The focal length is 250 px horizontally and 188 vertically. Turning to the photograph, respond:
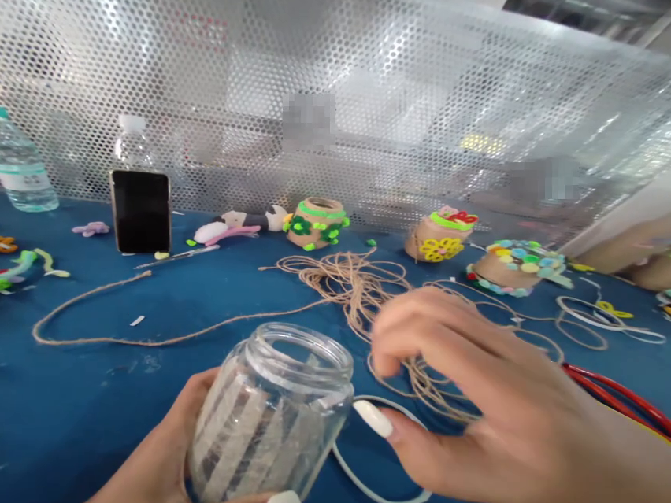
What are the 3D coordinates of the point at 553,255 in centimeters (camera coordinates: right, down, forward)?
(35.3, 0.8, 52.0)

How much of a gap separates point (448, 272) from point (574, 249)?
0.521 metres

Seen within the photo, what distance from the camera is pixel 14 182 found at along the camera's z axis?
29.6cm

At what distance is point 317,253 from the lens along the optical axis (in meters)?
0.520

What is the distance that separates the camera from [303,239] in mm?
477

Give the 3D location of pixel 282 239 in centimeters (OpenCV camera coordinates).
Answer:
(-11.3, -3.4, 51.7)

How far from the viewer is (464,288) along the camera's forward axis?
531 mm

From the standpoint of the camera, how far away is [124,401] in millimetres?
177

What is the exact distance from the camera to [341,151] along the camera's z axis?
57.56 inches

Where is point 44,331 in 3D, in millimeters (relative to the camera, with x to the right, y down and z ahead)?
(-291, 109, 193)

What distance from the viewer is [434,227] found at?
1.832ft

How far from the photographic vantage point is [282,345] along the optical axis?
0.200m

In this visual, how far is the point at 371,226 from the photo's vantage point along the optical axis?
699mm

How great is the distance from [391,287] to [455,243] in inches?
7.75
